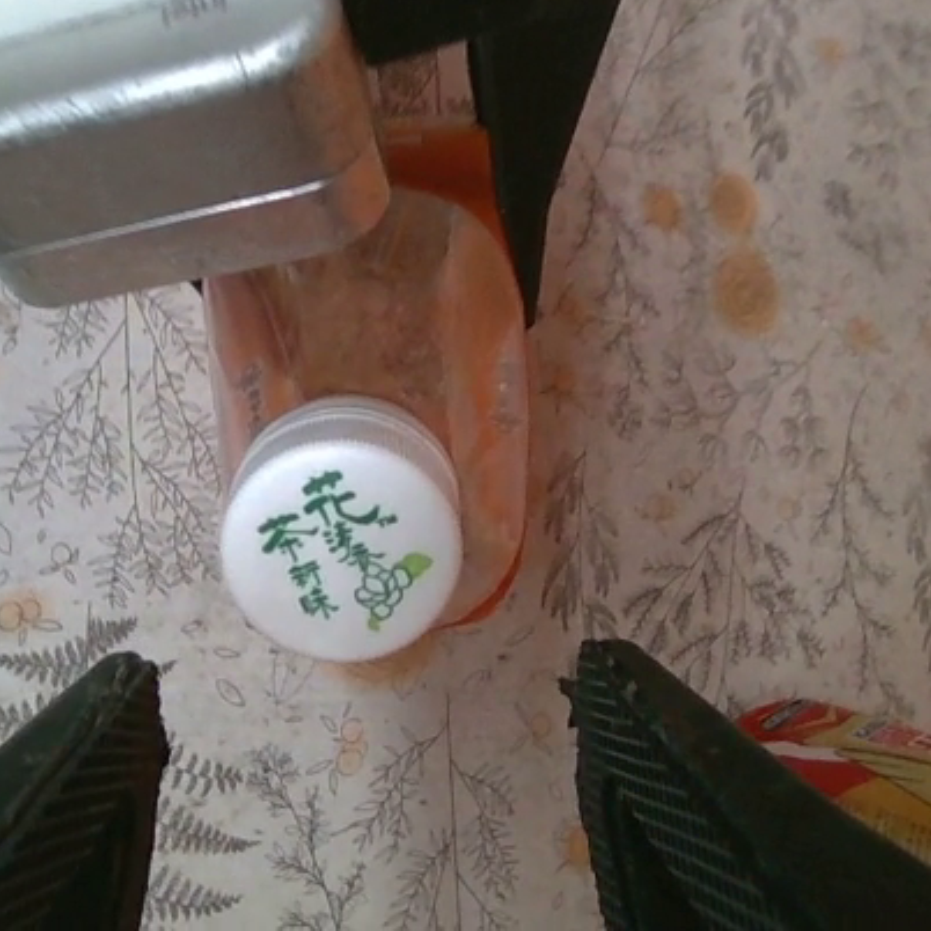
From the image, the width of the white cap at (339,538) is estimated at 2.8 centimeters.
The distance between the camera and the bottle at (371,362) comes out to 15.9 centimeters.
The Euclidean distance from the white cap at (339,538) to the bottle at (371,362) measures 5.8 centimeters.
